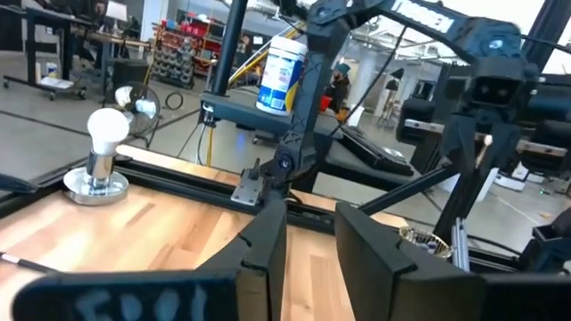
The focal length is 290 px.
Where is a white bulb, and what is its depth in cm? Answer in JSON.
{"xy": [108, 123], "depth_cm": 45.7}
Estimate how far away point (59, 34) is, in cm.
335.0
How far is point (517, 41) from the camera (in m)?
0.360
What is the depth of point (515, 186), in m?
4.956
